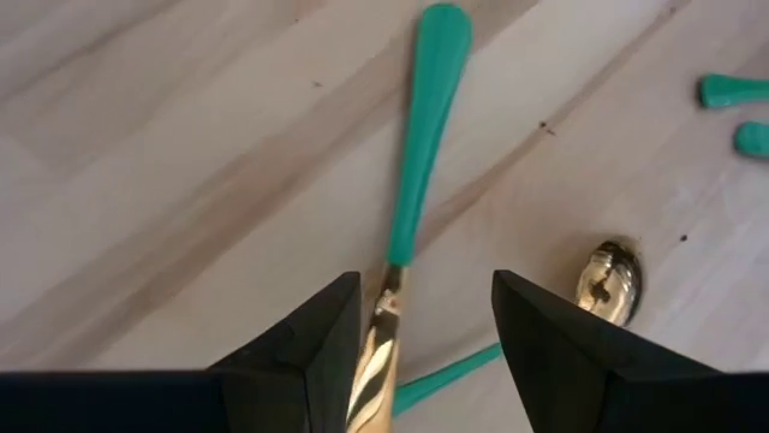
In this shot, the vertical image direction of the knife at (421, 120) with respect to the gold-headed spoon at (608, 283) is up.
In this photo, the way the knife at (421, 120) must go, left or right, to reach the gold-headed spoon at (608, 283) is right.
